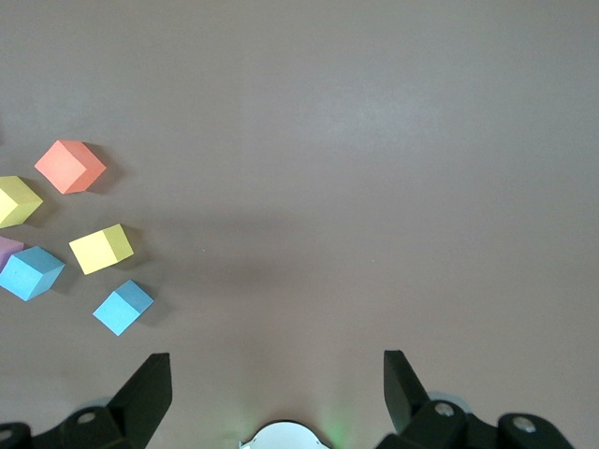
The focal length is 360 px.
Taking depth into account, the point at (73, 264) and the point at (394, 231) are 59.0 cm apart.
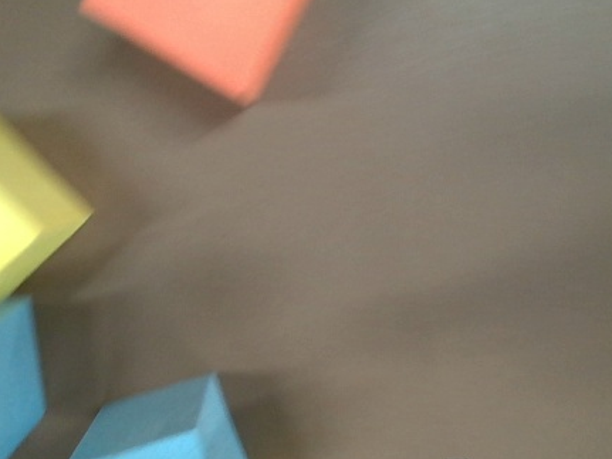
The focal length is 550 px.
Taking depth into account, the point at (362, 179) and the point at (334, 56) are 5.7 cm apart.
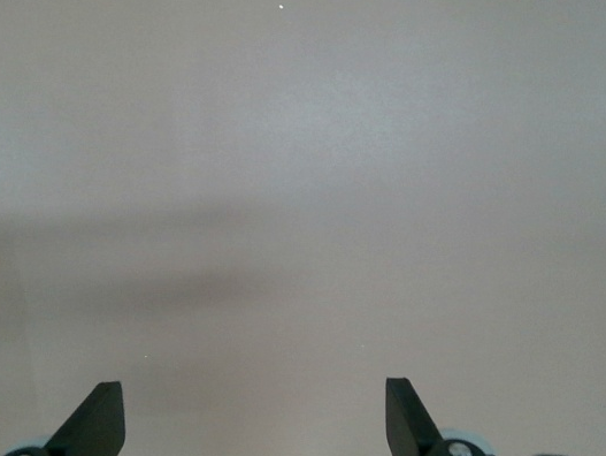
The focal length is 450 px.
Taking depth into account, the point at (449, 54) and the point at (452, 194) are 18.3 cm apart.
